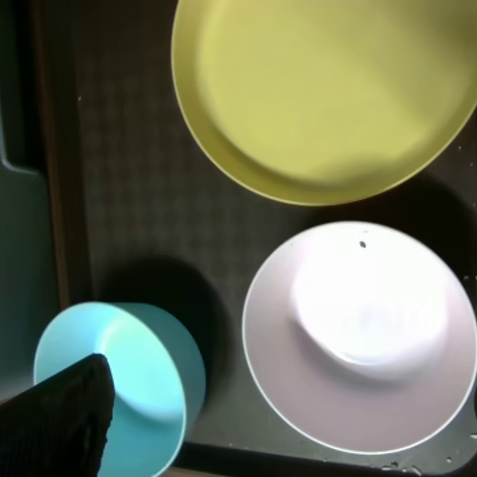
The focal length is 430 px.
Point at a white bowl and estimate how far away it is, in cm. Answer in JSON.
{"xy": [362, 345], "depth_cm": 26.0}
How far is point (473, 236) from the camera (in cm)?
23.7
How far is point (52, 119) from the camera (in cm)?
32.2
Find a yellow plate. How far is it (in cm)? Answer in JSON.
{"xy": [329, 86], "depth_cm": 25.5}
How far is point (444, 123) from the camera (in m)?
0.23
